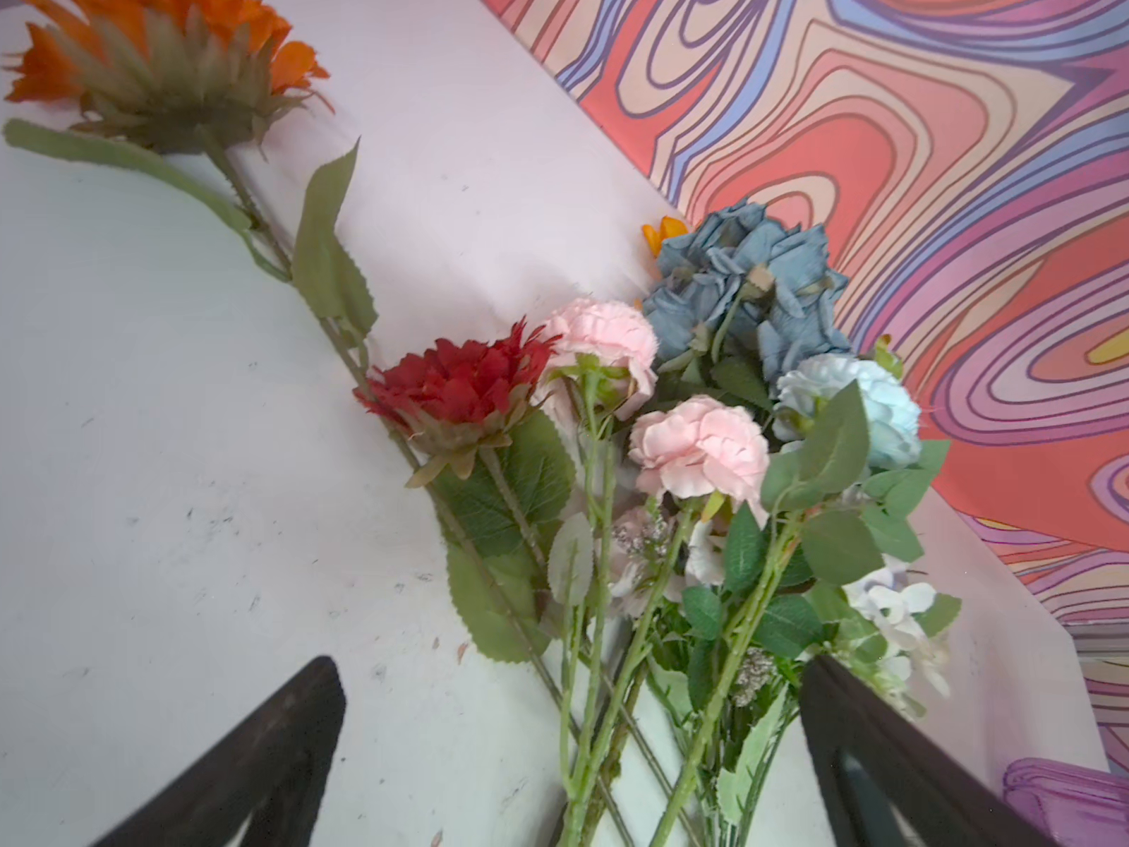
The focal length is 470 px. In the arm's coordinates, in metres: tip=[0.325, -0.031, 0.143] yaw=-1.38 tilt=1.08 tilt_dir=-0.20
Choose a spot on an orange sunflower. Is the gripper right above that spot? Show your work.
Orange sunflower: pixel (159, 58)
Spot straight below the gripper: (378, 691)
Error right in the image ≈ -0.126 m
Error up in the image ≈ 0.189 m
Image right, in the arm's axes = (cos(yaw), sin(yaw)) = (cos(-1.38), sin(-1.38)) = (0.190, -0.982)
Image up, in the arm's axes = (-sin(yaw), cos(yaw)) = (0.982, 0.190)
Move = error right × image right + error up × image up = -0.126 × (0.190, -0.982) + 0.189 × (0.982, 0.190) = (0.162, 0.160) m
Goal = tip + move = (0.325, -0.031) + (0.162, 0.160) = (0.487, 0.129) m
Distance to move = √(0.162² + 0.160²) = 0.228 m
Lined up (within 0.02 m)? 0.228 ≥ 0.02, so no
